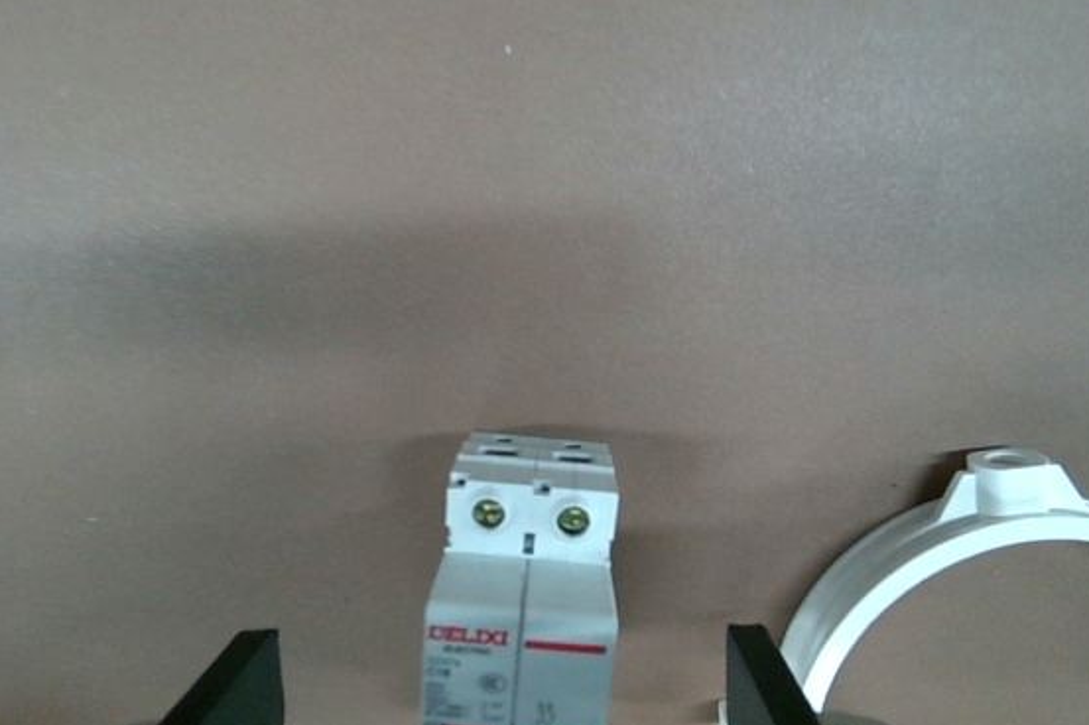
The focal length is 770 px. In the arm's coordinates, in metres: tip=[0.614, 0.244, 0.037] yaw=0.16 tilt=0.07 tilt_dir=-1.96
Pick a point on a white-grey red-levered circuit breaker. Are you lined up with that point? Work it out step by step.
White-grey red-levered circuit breaker: pixel (524, 647)
Spot straight below the gripper: (503, 641)
Error right in the image ≈ 0.006 m
Error up in the image ≈ 0.009 m
Image right, in the arm's axes = (cos(yaw), sin(yaw)) = (cos(0.16), sin(0.16)) = (0.987, 0.159)
Image up, in the arm's axes = (-sin(yaw), cos(yaw)) = (-0.159, 0.987)
Move = error right · image right + error up · image up = 0.006 · (0.987, 0.159) + 0.009 · (-0.159, 0.987) = (0.004, 0.010) m
New position = tip + move = (0.614, 0.244) + (0.004, 0.010) = (0.618, 0.254) m
Distance to move = √(0.004² + 0.010²) = 0.011 m
Lined up (within 0.02 m)? 0.011 < 0.02, so yes
